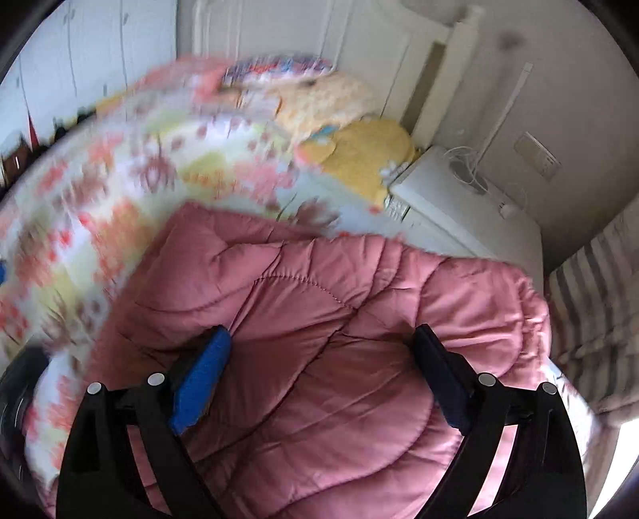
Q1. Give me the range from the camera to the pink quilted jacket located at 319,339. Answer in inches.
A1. 4.5 in.

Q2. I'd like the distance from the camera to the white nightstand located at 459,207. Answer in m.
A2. 0.567 m.

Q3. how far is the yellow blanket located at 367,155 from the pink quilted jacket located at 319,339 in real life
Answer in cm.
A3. 63.5 cm.

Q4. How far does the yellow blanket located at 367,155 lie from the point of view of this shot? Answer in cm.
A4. 63.4 cm.

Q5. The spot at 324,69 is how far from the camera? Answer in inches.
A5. 26.1 in.

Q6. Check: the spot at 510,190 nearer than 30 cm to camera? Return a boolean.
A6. False

